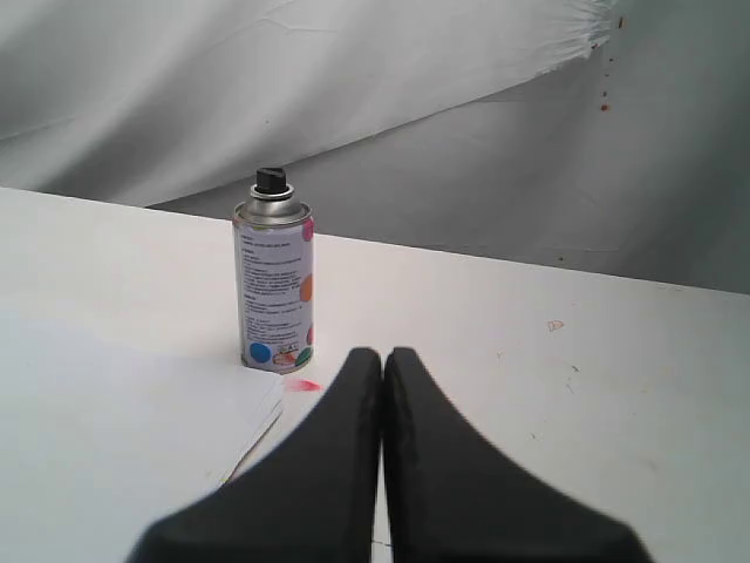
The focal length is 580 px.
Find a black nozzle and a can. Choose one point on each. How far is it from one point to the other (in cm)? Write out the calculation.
Black nozzle: at (270, 178), depth: about 43.1 cm
Can: at (274, 225), depth: about 42.3 cm
Offset across the image: about 3.6 cm
Depth offset = 43.1 - 42.3 = 0.8 cm
Straight-line distance = sqrt(offset across the image^2 + depth offset^2) = sqrt(3.6^2 + 0.8^2) = 3.7 cm
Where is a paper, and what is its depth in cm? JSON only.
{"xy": [118, 434], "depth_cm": 41.2}
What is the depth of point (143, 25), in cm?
99.6
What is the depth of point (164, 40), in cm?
100.3
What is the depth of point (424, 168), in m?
1.05
